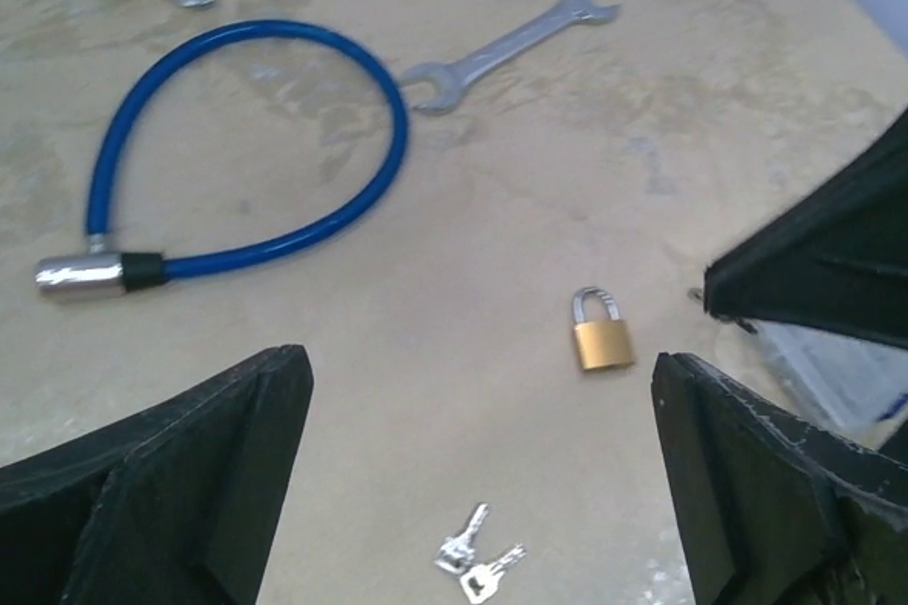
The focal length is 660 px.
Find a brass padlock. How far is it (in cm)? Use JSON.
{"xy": [602, 336], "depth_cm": 43.9}
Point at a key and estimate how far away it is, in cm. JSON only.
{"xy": [457, 551], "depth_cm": 37.0}
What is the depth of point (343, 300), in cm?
41.3
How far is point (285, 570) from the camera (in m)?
0.346
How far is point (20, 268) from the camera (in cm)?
37.2
